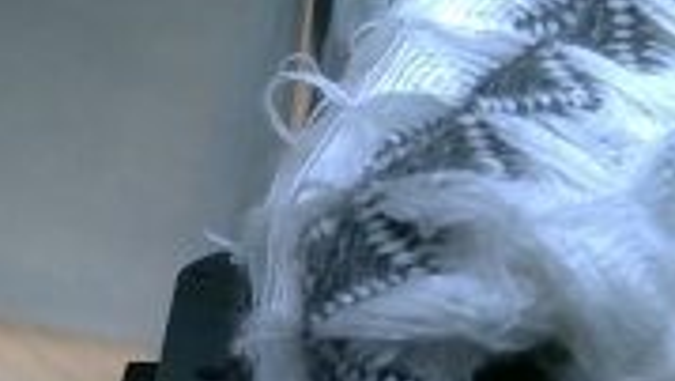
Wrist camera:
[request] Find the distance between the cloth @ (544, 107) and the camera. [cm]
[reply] 7.3 centimetres.
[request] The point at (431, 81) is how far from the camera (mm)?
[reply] 74 millimetres.
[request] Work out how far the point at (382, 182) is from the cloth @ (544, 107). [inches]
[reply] 0.6 inches.
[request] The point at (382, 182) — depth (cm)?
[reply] 7.0 centimetres.
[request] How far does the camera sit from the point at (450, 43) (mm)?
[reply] 76 millimetres.
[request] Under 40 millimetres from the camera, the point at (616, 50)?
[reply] No.
